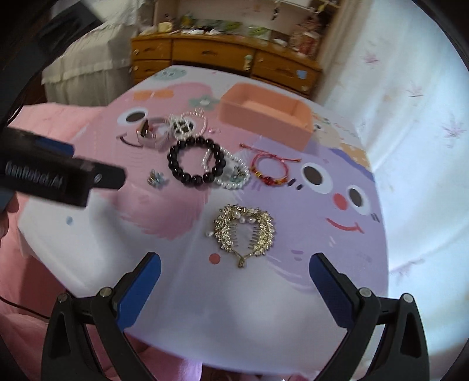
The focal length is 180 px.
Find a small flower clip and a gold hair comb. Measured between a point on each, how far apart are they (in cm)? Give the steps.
Small flower clip: at (157, 177), depth ≈ 22.5 cm
Gold hair comb: at (245, 231), depth ≈ 21.4 cm
Offset in the image plane ≈ 13.6 cm
Depth offset = 22.5 − 21.4 = 1.1 cm
Total distance = √(offset in the image plane² + depth offset²) = √(13.6² + 1.1²) = 13.6 cm
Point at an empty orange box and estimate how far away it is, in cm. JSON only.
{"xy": [265, 116], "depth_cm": 27.8}
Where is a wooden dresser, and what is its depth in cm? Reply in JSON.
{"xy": [223, 59], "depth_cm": 73.3}
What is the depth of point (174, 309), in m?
0.154
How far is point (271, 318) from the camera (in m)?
0.165
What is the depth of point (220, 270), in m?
0.185
